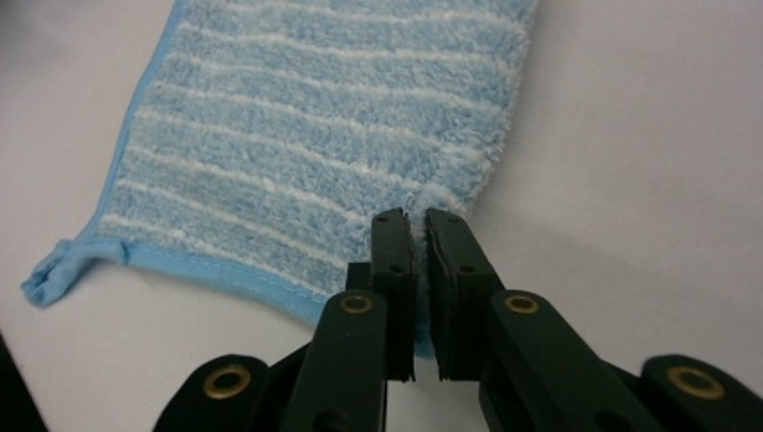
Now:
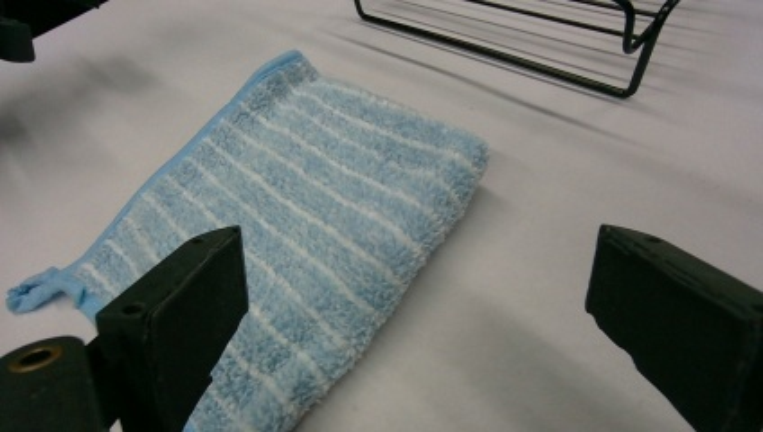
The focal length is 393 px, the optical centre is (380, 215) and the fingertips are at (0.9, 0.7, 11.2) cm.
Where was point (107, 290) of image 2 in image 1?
[152, 231]
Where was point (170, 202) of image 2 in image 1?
[178, 107]
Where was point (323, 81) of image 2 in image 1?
out of view
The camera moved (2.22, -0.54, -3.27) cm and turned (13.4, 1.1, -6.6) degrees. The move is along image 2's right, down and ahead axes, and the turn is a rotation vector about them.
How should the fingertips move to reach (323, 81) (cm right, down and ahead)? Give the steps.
Match in image 1: out of view, so can't triangulate
Estimated depth ≈ 21.2 cm
Right of the camera = (x − centre x) × depth / focal length = (323 − 380) × 21.2 / 393 = -3.1 cm
Down from the camera = (y − centre y) × depth / focal length = (81 − 215) × 21.2 / 393 = -7.2 cm
From the fingertips = (right, down, depth) − fingertips = (-3.1, -7.2, 21.2) − (0.9, 0.7, 11.2) = (-4.0, -7.9, 10.0) cm
Between the fingers? no
